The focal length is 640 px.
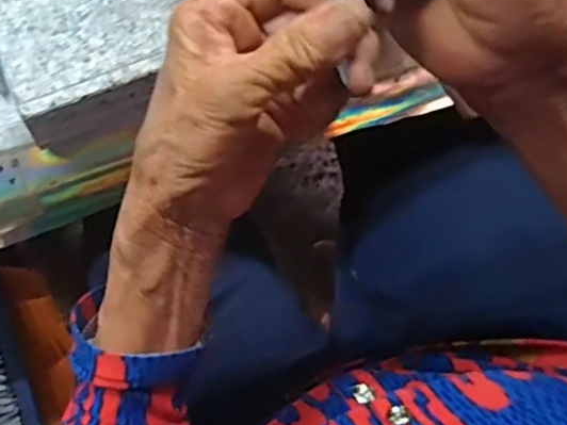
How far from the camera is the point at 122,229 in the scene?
0.797 ft

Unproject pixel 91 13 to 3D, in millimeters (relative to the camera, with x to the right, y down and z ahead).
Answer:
(-101, -105, 315)

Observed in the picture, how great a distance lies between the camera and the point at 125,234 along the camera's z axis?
24.3 centimetres

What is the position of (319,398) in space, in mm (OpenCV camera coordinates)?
(16, 102, 378)

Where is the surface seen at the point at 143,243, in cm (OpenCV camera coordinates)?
(-5.5, 1.2, 24.5)

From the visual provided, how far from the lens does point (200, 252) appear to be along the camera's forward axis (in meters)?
0.258

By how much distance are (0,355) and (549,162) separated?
0.478 metres

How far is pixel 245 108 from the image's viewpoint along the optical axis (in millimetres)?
218

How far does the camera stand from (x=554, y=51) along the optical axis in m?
0.250

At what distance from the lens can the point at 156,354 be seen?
0.846ft

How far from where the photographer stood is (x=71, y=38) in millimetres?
311

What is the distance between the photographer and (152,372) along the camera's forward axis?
258 mm

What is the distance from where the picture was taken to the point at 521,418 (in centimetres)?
32.8
